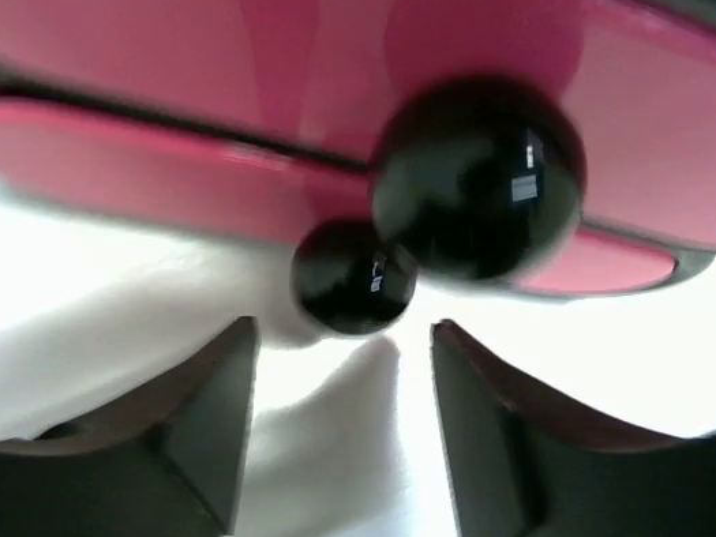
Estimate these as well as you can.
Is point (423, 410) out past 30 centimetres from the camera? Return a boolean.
False

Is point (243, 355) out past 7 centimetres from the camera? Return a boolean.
True

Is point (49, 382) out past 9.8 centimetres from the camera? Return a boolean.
True

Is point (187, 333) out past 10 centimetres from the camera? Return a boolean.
True

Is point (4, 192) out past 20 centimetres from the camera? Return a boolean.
False

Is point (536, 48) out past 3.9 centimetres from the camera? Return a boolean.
True

